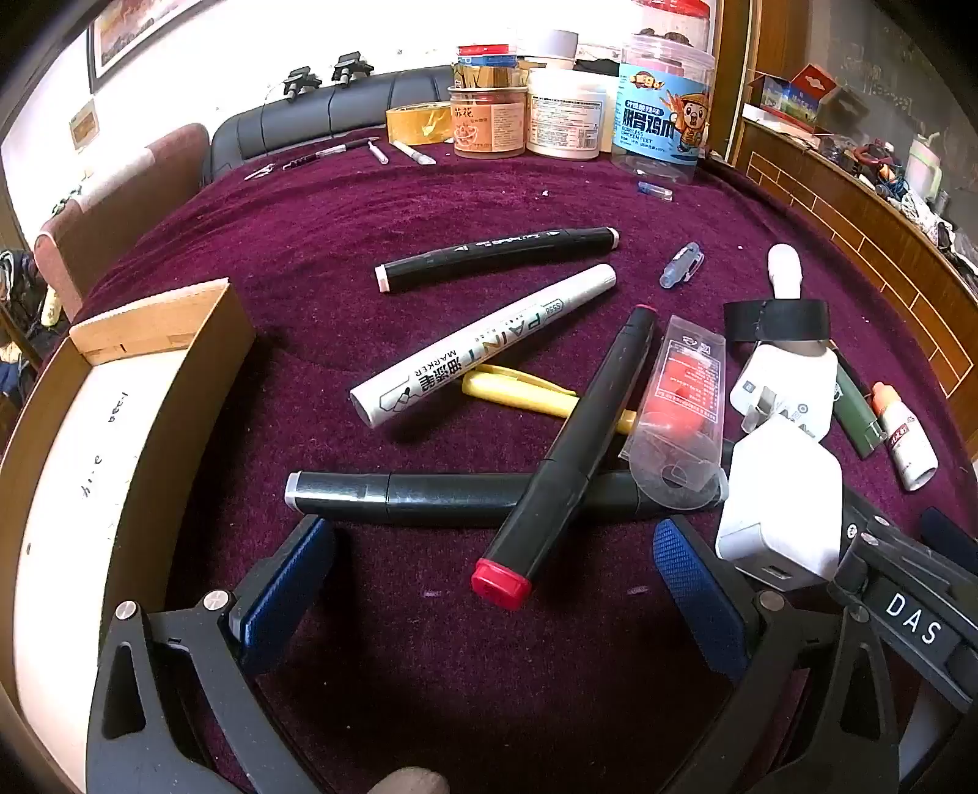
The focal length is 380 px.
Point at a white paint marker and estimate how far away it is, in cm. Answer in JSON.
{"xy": [483, 346], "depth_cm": 13.3}
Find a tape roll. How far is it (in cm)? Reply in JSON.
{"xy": [419, 123], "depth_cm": 35.6}
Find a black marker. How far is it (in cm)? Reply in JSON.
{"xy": [581, 440], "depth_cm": 10.1}
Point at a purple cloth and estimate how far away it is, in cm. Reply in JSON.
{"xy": [428, 202], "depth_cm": 24.9}
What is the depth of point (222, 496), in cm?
11.3
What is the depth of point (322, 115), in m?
0.91
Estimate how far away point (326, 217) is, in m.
0.25
